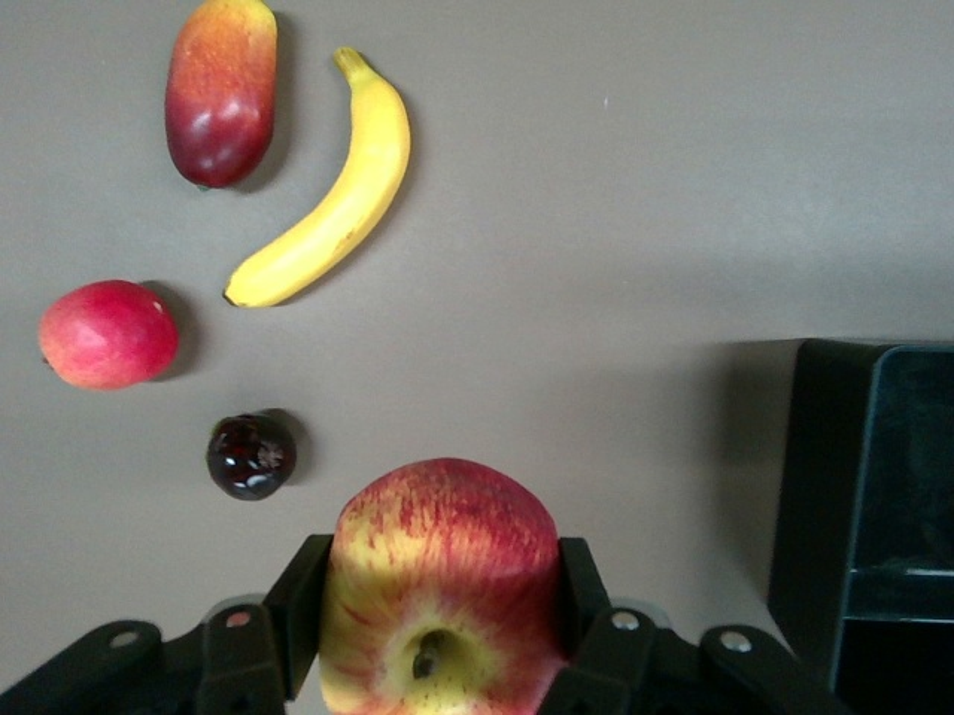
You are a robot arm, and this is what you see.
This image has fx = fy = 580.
- Locate an apple and estimate the distance from the camera (meters). It may not be in the frame, in which case answer "absent".
- x=440, y=551, 0.132 meters
- Does the photo show a small dark round fruit? Answer yes or no.
- Yes
